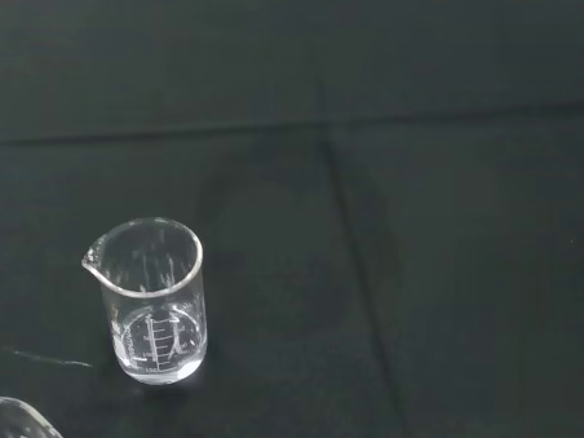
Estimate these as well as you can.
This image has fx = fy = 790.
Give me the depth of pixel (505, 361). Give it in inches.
21.9 inches
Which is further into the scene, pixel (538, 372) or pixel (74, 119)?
Pixel (74, 119)
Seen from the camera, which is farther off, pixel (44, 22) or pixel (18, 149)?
Pixel (44, 22)
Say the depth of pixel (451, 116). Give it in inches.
30.0 inches
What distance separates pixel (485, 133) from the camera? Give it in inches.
29.3 inches
